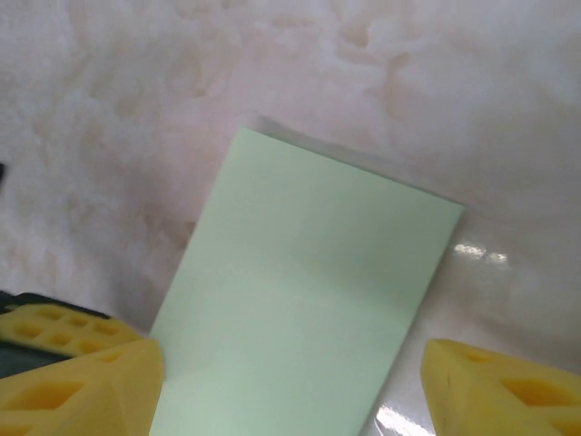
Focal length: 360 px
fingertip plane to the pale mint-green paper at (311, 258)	1.9 inches
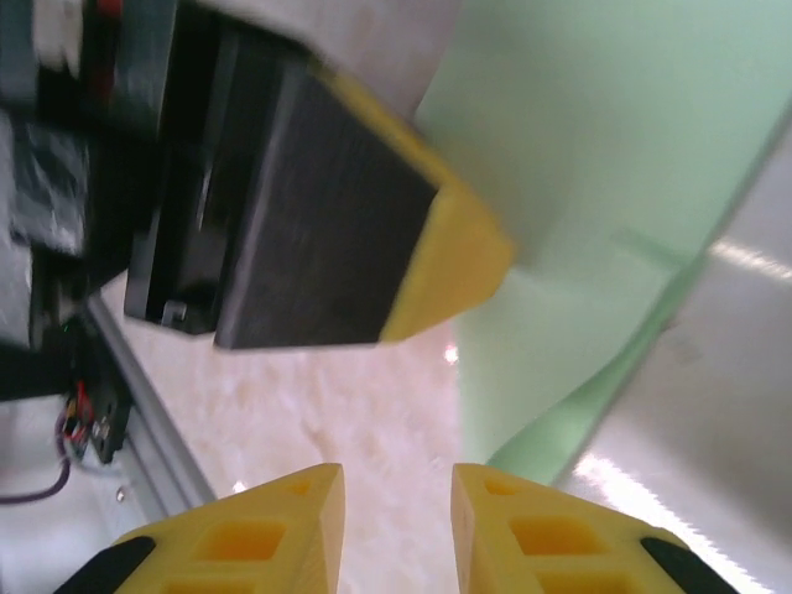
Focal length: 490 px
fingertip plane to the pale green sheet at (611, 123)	2.3 inches
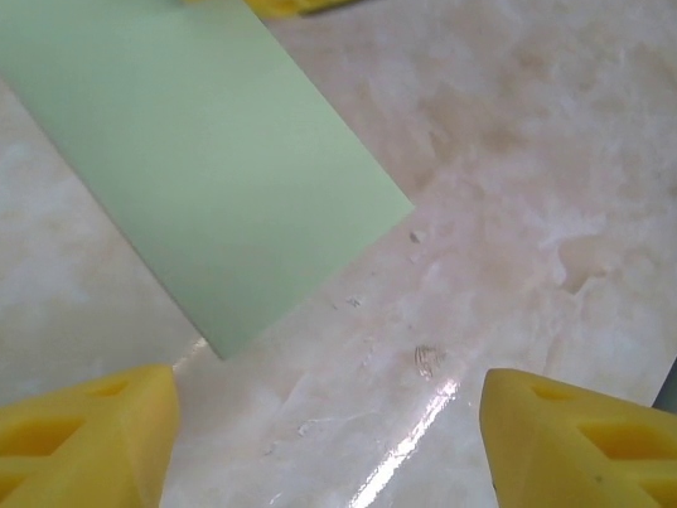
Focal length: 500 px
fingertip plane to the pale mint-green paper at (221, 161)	4.3 inches
